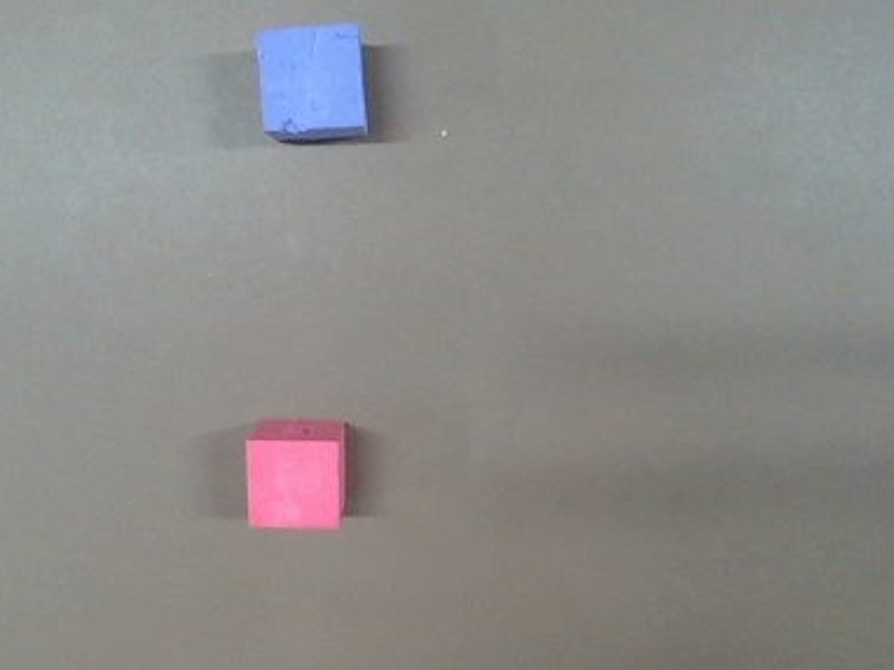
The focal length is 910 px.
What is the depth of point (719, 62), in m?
0.591
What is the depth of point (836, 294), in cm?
62.2
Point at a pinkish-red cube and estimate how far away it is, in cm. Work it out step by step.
Location: (296, 474)
Endpoints: (246, 475), (345, 475)
Size in the image = 345 - 246 = 99 px
Actual size ~ 6.4 cm
Depth = focal length * actual size / size in the image = 910 * 6.4 / 99 = 58.8 cm
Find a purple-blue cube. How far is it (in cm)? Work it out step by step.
Location: (312, 83)
Endpoints: (257, 87), (362, 80)
Size in the image = sqrt((362 - 257)**2 + (87 - 80)**2) = 105 px
Actual size ~ 6.3 cm
Depth = focal length * actual size / size in the image = 910 * 6.3 / 105 = 54.6 cm
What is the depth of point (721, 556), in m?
0.661
